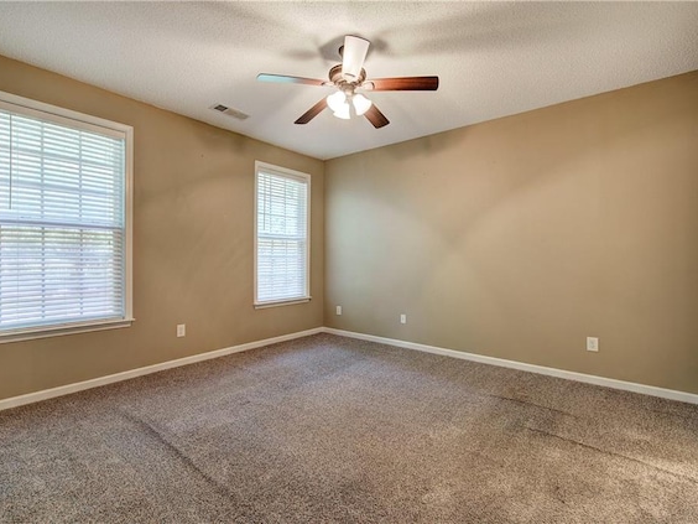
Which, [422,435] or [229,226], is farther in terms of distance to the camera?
[229,226]

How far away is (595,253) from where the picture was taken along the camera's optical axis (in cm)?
323

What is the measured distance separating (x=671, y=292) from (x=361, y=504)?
3.00 m

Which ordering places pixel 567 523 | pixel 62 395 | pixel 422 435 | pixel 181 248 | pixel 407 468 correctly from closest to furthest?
pixel 567 523
pixel 407 468
pixel 422 435
pixel 62 395
pixel 181 248

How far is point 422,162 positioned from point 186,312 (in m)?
3.25

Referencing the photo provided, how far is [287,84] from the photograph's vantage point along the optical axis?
9.77 ft

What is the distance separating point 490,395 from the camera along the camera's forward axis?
295 centimetres

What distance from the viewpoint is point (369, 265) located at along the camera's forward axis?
15.8 feet

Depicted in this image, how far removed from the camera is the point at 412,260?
4406mm

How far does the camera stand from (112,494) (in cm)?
168

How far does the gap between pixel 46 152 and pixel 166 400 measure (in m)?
2.22

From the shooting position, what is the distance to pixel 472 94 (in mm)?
3196

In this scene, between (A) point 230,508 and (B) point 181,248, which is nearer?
(A) point 230,508

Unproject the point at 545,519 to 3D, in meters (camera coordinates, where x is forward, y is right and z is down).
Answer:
(1.57, 0.87, 1.14)

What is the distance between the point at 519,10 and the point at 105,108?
336 centimetres

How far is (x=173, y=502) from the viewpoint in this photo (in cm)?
164

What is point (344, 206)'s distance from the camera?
5.10 m

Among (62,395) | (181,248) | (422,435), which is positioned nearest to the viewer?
(422,435)

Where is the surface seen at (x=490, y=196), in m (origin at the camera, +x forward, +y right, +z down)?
(3.81, 1.53, -0.71)

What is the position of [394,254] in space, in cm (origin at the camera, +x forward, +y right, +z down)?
(458, 59, -10)

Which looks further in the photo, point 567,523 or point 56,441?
point 56,441

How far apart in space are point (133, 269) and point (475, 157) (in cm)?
373

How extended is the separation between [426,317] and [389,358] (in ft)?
2.31
